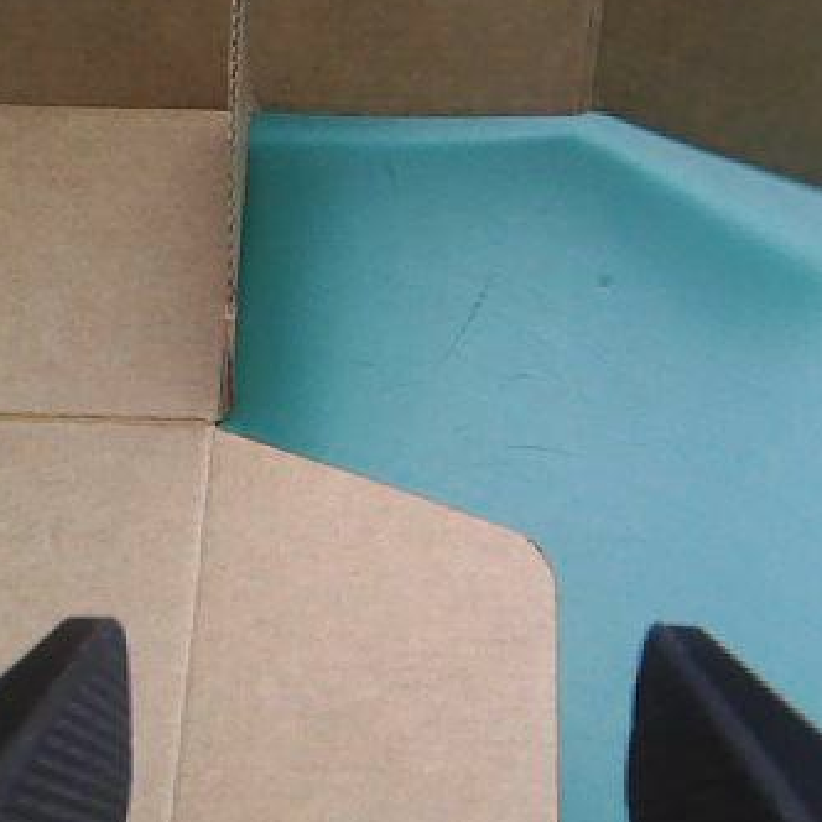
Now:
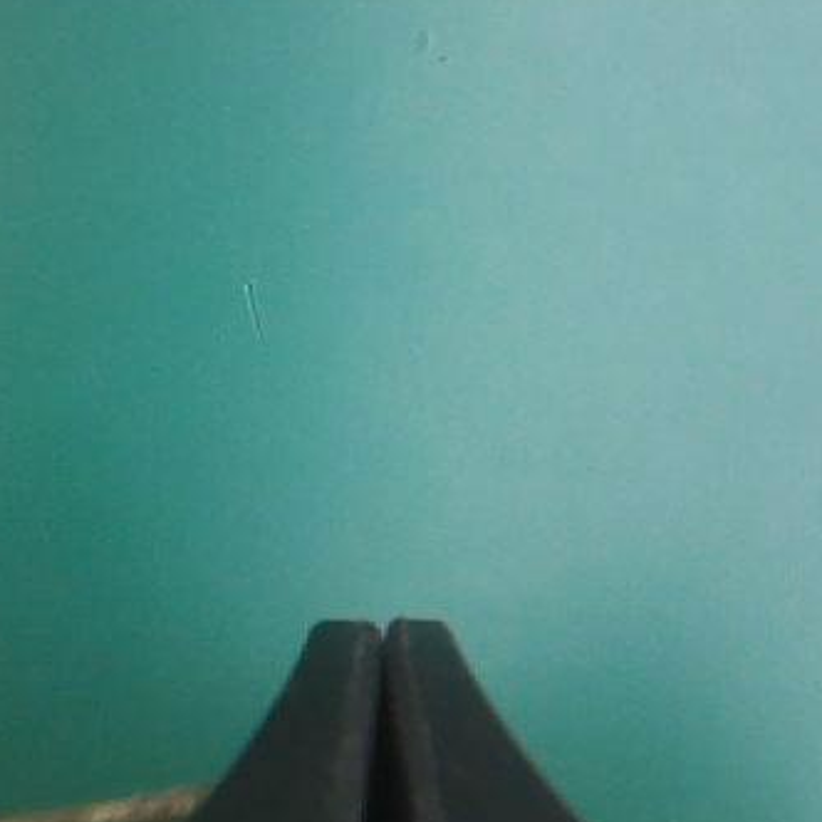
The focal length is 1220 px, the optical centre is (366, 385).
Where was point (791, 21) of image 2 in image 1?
out of view
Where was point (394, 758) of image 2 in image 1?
on the gripper
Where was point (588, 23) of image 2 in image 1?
out of view
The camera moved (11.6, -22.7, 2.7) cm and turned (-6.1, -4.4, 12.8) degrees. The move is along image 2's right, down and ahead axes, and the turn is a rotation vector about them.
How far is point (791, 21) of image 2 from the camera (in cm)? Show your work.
Same point in image 1: out of view, so can't triangulate
Estimated depth ≈ 34.4 cm
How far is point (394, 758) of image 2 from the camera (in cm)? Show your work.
Same point in image 1: it moves with the camera, so can't triangulate
Estimated depth ≈ 9.7 cm
